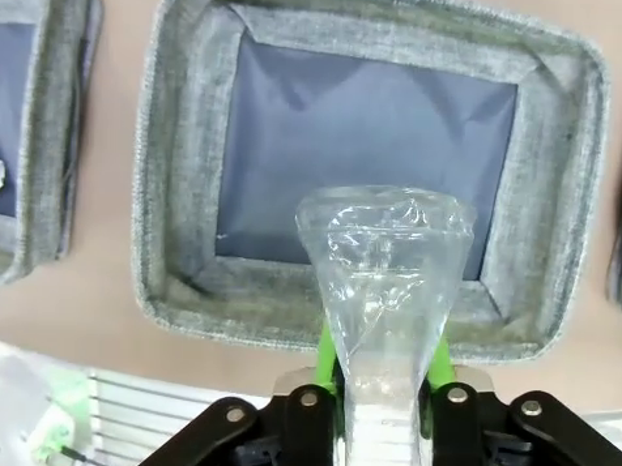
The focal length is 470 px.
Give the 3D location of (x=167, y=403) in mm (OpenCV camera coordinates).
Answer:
(-180, 210, 544)

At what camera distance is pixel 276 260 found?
1.163 feet

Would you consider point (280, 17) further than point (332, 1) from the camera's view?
Yes

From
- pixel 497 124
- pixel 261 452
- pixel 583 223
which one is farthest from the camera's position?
pixel 497 124

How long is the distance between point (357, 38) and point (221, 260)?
0.189 metres

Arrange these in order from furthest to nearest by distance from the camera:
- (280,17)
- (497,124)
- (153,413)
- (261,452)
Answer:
(153,413), (497,124), (280,17), (261,452)

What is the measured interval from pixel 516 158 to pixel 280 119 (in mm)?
178

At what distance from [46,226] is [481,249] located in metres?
0.323

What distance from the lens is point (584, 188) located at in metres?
0.274

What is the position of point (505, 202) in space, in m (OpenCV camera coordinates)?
(0.147, -0.023, 0.339)

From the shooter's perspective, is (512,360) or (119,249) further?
(119,249)

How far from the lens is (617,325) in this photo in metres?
0.369

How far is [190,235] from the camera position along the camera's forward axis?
0.337m

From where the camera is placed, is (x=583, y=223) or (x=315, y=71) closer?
(x=583, y=223)

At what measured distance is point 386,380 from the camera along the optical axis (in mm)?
111

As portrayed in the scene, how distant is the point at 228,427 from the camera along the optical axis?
0.101 metres

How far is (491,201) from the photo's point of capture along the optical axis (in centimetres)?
34.1

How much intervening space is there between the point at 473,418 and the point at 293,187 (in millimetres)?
260

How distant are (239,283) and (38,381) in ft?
1.275

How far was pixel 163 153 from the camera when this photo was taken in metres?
0.289

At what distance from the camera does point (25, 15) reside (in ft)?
1.021

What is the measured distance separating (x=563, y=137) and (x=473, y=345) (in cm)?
16.1

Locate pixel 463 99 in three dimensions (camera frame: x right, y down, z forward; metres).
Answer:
(0.110, -0.098, 0.325)
